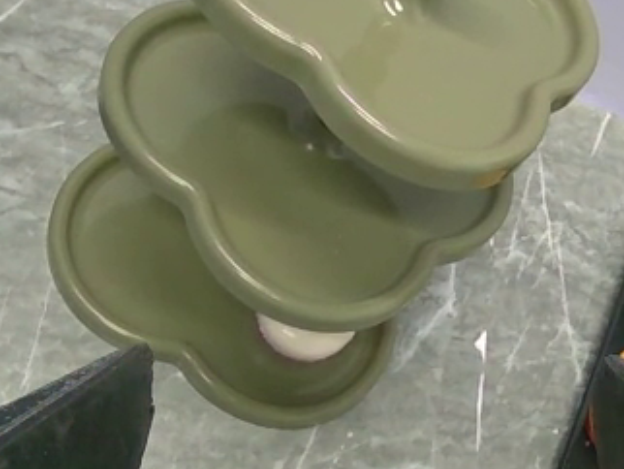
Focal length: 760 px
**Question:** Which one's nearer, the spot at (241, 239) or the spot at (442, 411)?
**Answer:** The spot at (241, 239)

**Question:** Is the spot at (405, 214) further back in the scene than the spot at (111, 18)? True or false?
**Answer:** False

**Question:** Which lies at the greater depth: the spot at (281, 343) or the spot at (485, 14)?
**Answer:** The spot at (281, 343)

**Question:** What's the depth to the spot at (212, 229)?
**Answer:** 38.1 cm

